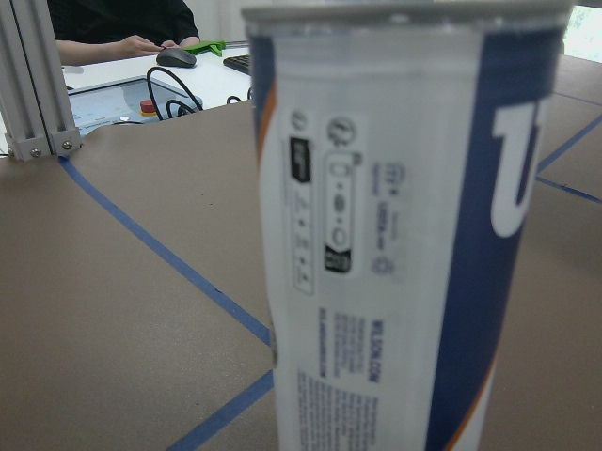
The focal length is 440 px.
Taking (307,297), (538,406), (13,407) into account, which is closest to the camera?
(307,297)

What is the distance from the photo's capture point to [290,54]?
10.0 cm

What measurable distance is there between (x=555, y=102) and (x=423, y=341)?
797 mm

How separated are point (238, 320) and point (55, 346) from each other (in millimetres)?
116

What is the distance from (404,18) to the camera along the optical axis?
0.308ft

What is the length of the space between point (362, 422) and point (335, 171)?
0.089 metres

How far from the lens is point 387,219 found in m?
0.113

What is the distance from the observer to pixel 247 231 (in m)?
0.389

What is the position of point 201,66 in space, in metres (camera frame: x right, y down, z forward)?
(-0.267, -0.433, 1.172)

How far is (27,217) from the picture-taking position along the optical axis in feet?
1.269

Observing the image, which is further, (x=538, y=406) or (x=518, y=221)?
(x=538, y=406)

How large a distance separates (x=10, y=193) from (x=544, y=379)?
47.1cm

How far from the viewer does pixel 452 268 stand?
4.62 inches

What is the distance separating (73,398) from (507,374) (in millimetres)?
262

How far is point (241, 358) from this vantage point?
27.7cm

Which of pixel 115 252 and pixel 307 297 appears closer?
pixel 307 297

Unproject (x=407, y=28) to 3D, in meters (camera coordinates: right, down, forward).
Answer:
(0.023, -0.043, 0.094)

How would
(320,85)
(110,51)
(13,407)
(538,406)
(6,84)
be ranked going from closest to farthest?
(320,85) < (13,407) < (538,406) < (6,84) < (110,51)

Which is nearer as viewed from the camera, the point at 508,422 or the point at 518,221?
the point at 518,221

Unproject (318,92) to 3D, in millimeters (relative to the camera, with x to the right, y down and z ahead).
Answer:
(4, -32, 102)

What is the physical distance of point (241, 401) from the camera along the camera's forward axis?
25.1 centimetres

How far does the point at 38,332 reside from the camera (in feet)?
0.930
